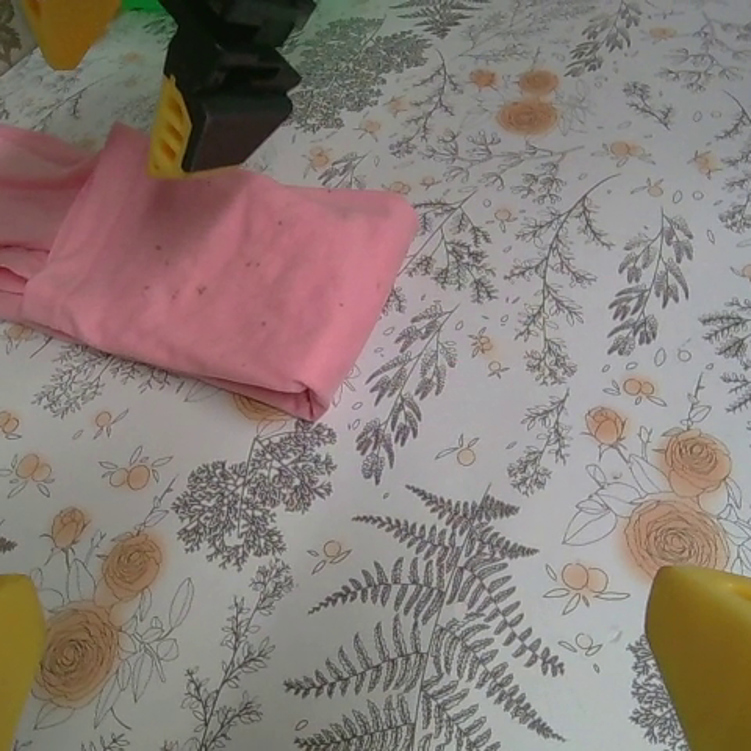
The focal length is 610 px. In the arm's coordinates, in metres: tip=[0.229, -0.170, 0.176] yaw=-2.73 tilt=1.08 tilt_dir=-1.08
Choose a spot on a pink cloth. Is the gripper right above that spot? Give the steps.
Pink cloth: at (237, 280)
Where the gripper would land: (405, 721)
Offset right in the picture ~ -0.075 m
Offset up in the picture ~ 0.211 m
Picture right, in the arm's axes = (cos(yaw), sin(yaw)) = (cos(-2.73), sin(-2.73)) = (-0.916, -0.400)
Picture up, in the arm's axes = (-sin(yaw), cos(yaw)) = (0.400, -0.916)
Move = offset right * picture right + offset up * picture up = -0.075 * (-0.916, -0.400) + 0.211 * (0.400, -0.916) = (0.153, -0.163) m
New position = tip + move = (0.229, -0.170) + (0.153, -0.163) = (0.382, -0.333) m
Distance to move = sqrt(0.153**2 + (-0.163)**2) = 0.224 m
Lined up (within 0.02 m)? 0.224 >= 0.02, so no
